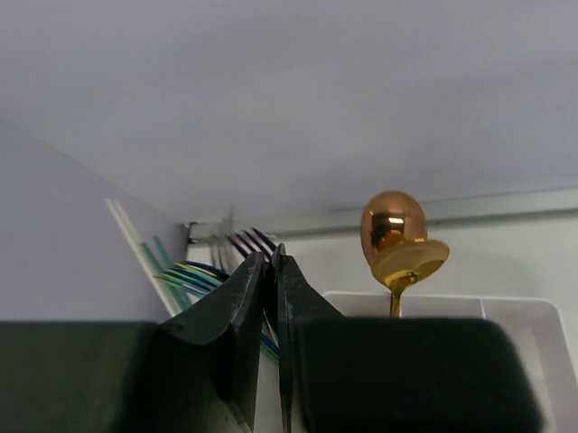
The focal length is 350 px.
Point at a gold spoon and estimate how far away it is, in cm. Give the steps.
Position in the image: (402, 257)
Edge pixels: (368, 264), (427, 238)
Apparent size = √((427 − 368)² + (264 − 238)²) = 64 px
Actual size ≈ 3.4 cm
Distance = focal length × actual size ÷ apparent size = 350 × 3.4 ÷ 64 = 18.6 cm
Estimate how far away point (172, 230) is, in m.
0.471
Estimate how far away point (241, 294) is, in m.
0.099
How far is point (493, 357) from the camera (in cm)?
3.2
